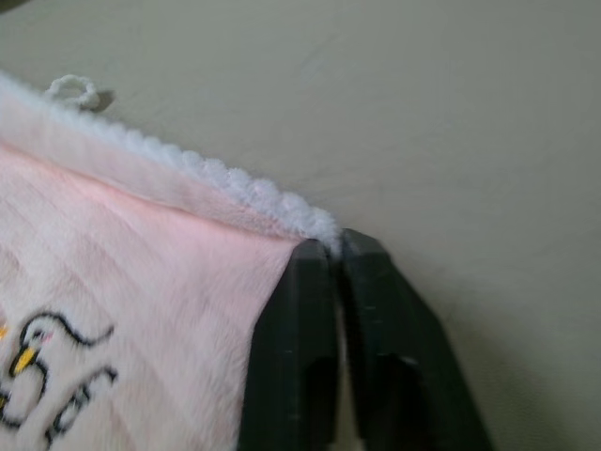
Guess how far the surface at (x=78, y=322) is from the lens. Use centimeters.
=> ~11.6cm
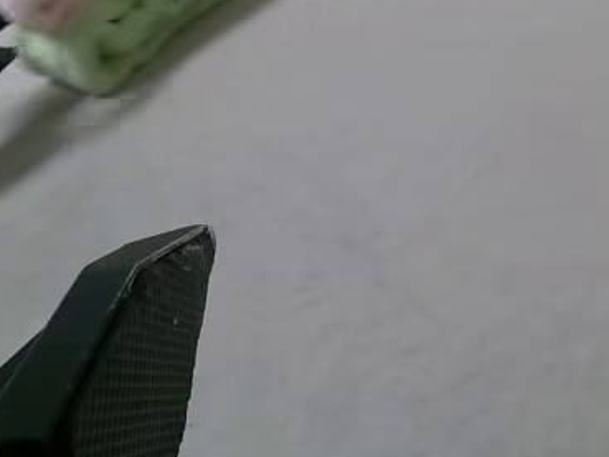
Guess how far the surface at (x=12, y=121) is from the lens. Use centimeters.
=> ~48.8cm
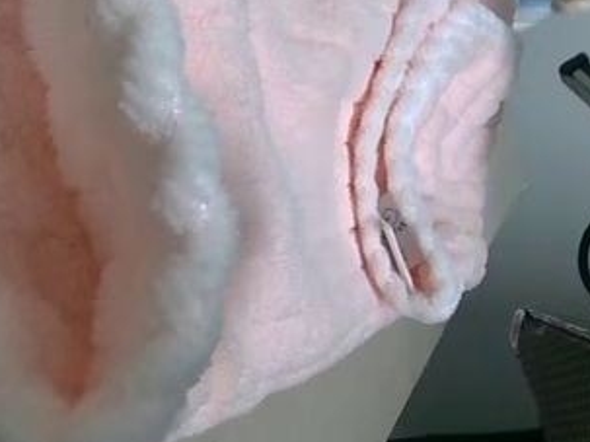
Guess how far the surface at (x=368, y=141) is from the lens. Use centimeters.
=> ~20.1cm
